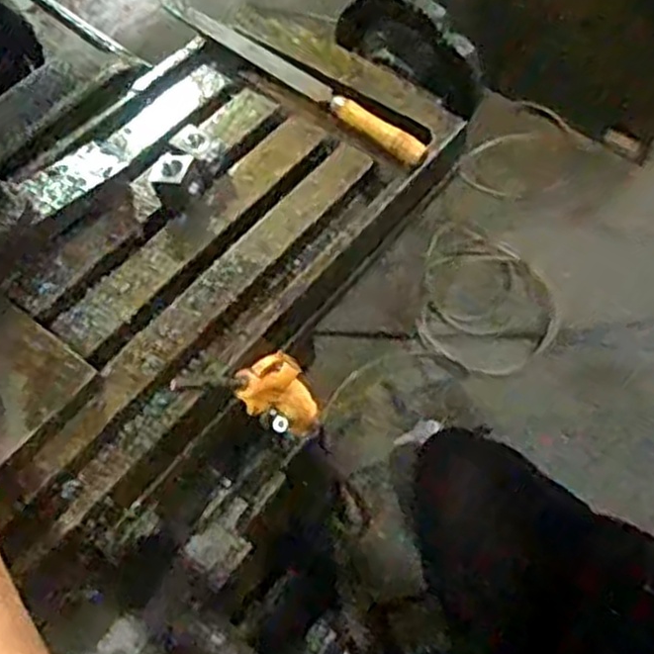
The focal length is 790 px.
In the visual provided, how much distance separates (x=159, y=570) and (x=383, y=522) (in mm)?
610

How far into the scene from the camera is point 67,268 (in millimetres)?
535

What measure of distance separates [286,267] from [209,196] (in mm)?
80

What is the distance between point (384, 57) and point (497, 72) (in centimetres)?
120.7

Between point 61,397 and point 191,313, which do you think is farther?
point 191,313

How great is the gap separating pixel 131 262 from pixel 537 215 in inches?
48.13

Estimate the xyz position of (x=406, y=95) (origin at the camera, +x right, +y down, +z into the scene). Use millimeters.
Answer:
(62, -186, 624)

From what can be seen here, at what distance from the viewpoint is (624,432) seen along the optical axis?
4.726 ft

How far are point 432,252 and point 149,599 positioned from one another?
108.9cm

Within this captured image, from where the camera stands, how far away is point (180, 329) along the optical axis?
20.00 inches

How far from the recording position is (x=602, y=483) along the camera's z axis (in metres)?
1.393

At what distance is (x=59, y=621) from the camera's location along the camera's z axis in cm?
56.2

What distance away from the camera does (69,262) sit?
53.7cm

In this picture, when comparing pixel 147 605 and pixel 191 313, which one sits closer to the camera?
pixel 191 313

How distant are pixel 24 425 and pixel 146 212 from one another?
0.180 m

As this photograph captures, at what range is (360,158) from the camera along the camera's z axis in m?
0.579

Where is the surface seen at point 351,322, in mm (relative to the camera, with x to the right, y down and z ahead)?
(42, -15, 1494)

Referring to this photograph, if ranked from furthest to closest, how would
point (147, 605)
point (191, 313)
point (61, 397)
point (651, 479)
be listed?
point (651, 479), point (147, 605), point (191, 313), point (61, 397)

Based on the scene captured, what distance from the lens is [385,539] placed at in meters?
1.153

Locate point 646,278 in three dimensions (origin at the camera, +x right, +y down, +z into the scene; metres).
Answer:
(0.614, -0.101, 1.572)

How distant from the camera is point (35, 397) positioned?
467 millimetres

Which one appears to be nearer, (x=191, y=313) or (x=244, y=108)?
(x=191, y=313)

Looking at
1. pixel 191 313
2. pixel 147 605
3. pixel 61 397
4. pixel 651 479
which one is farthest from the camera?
pixel 651 479
